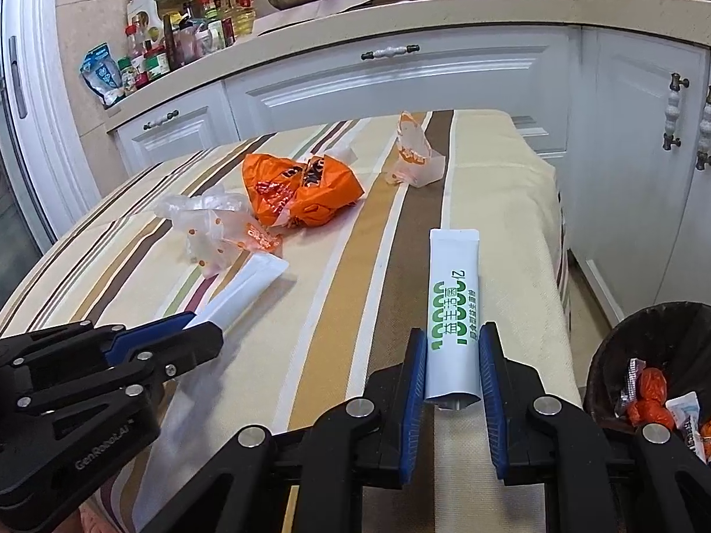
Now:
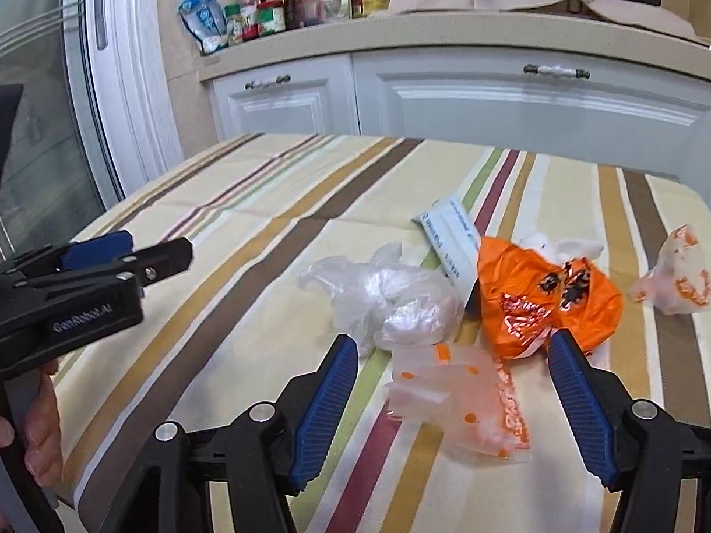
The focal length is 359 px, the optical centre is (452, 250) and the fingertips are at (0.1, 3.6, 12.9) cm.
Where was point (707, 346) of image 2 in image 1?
[451, 198]
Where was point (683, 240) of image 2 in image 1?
[399, 120]
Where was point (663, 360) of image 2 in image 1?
[404, 212]
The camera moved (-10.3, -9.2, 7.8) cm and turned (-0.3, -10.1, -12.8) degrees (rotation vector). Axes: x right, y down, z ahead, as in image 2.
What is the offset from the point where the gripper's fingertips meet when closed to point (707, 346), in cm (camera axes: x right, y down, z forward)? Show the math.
In image 1: (451, 198)
Lens distortion: too large to triangulate
Estimated depth ≈ 17.4 cm
Right of the camera ≈ 15.8 cm
Down from the camera ≈ 5.9 cm
Offset = (right, down, depth) - fingertips = (15.8, 5.9, 17.4) - (0.1, 3.6, 12.9) = (15.7, 2.3, 4.5) cm
Would the fingertips close on that exact spot? no
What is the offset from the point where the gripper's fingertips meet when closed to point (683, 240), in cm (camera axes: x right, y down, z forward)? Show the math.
In image 1: (399, 120)
Lens distortion: too large to triangulate
Estimated depth ≈ 17.7 cm
Right of the camera ≈ 13.4 cm
Down from the camera ≈ -0.6 cm
Offset = (right, down, depth) - fingertips = (13.4, -0.6, 17.7) - (0.1, 3.6, 12.9) = (13.3, -4.2, 4.8) cm
Would the fingertips close on that exact spot? no
